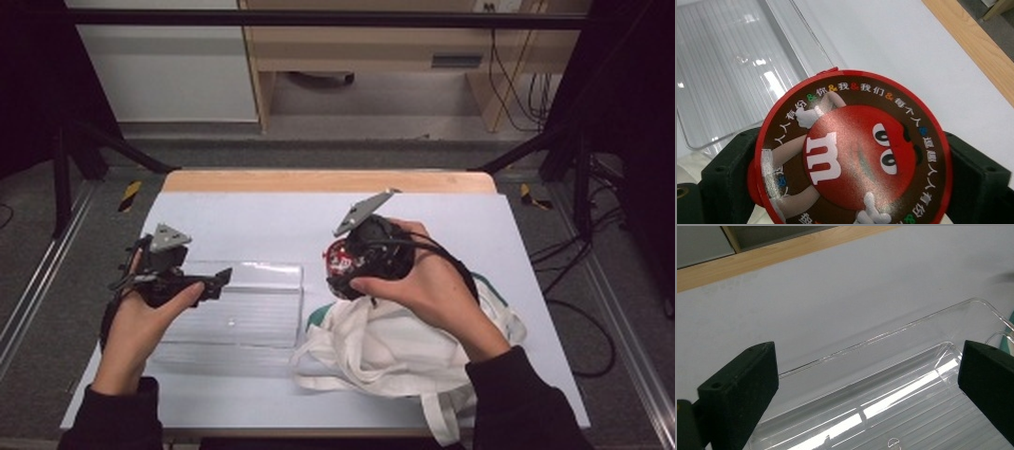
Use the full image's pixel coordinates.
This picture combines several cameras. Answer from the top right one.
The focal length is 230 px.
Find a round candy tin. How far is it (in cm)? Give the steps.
Pixel: (852, 161)
Edge pixels: (753, 161), (950, 161)
Apparent span = 950 - 753 = 197 px
Physical span ≈ 6.8 cm
Distance = focal length * physical span / apparent span = 230 * 6.8 / 197 = 7.9 cm
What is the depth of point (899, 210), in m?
0.076
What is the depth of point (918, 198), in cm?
7.7
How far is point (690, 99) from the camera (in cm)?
28.7
